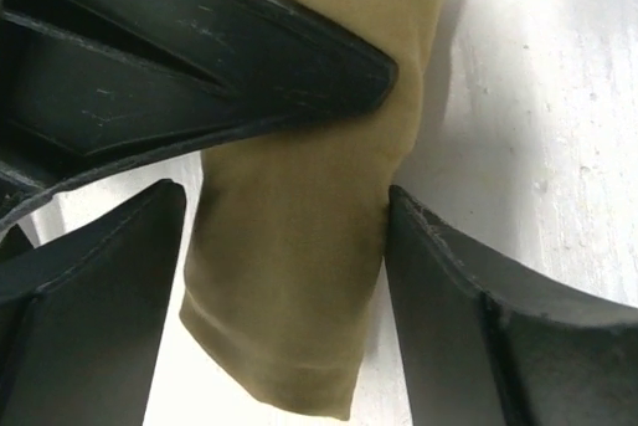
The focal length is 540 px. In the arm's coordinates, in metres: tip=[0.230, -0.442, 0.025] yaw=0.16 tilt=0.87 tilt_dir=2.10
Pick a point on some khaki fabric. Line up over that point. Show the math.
Khaki fabric: pixel (288, 234)
Spot straight below the gripper: (280, 195)
Error right in the picture ≈ 0.010 m
Error up in the picture ≈ -0.006 m
Picture right, in the arm's axes = (cos(yaw), sin(yaw)) = (cos(0.16), sin(0.16)) = (0.987, 0.159)
Picture up, in the arm's axes = (-sin(yaw), cos(yaw)) = (-0.159, 0.987)
Move = error right * picture right + error up * picture up = 0.010 * (0.987, 0.159) + (-0.006) * (-0.159, 0.987) = (0.011, -0.004) m
Target = tip + move = (0.230, -0.442) + (0.011, -0.004) = (0.241, -0.446) m
Length of the move = sqrt(0.011^2 + (-0.004)^2) = 0.012 m
Already lined up (within 0.02 m)? 0.012 < 0.02, so yes
